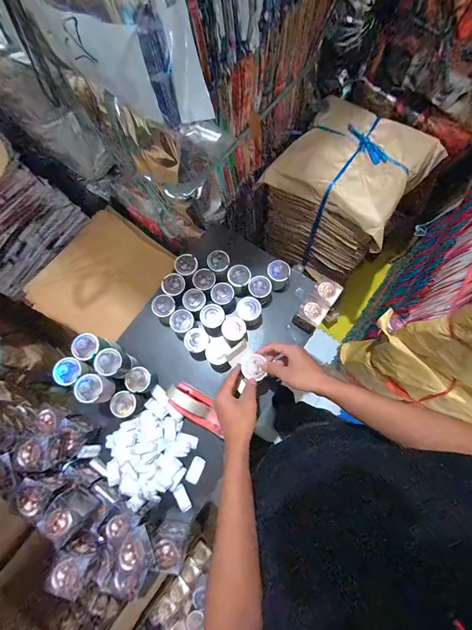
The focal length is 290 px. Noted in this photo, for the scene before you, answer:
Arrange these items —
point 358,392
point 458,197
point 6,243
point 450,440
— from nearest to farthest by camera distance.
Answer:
point 450,440 < point 358,392 < point 6,243 < point 458,197

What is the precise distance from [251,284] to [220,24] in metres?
0.459

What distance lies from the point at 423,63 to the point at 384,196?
357 millimetres

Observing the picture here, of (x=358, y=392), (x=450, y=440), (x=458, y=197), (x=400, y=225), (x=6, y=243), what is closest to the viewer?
(x=450, y=440)

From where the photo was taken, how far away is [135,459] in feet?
2.052

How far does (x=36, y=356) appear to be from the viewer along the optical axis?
1101mm

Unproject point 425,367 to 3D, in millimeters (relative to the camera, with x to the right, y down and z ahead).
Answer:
(457, 128, 691)

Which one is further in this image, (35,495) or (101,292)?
(101,292)

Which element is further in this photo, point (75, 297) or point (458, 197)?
point (458, 197)

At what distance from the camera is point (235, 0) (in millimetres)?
457

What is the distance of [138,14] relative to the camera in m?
0.357

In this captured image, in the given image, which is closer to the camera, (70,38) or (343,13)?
(70,38)

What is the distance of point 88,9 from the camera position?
37.3 cm

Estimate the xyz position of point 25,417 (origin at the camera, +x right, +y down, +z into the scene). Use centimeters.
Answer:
(-48.0, 23.4, 65.1)

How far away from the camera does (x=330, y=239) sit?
37.13 inches

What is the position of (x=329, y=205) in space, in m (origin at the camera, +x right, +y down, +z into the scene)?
(0.273, -0.318, 0.833)

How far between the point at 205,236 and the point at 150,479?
0.632 meters

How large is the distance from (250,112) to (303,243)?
47.5 cm

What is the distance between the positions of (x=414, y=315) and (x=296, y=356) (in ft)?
1.138

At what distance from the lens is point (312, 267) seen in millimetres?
1129

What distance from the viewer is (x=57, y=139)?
765 millimetres

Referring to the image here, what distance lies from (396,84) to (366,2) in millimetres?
226

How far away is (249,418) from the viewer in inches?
20.02
